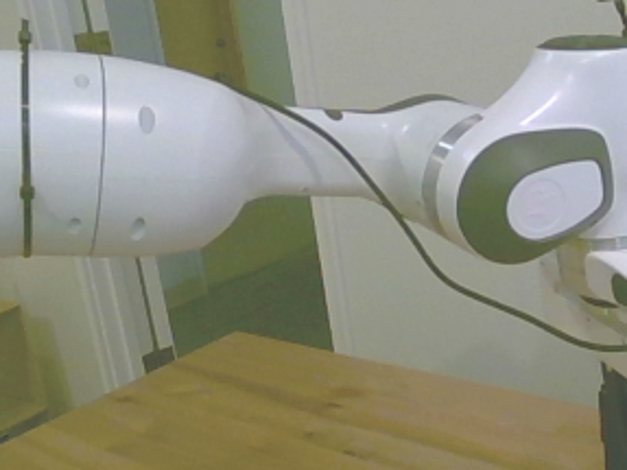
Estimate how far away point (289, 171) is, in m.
0.583
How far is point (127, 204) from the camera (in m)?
0.429
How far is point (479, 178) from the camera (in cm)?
52.3
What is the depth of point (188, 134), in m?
0.437
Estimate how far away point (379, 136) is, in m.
0.618
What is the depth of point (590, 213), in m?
0.543
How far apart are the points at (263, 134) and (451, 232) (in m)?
0.135
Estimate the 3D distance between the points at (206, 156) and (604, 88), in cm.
25.9
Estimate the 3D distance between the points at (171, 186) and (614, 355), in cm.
37.5
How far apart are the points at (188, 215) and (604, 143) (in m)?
0.263
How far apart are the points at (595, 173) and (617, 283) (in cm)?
8.5
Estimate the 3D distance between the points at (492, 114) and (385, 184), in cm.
10.6
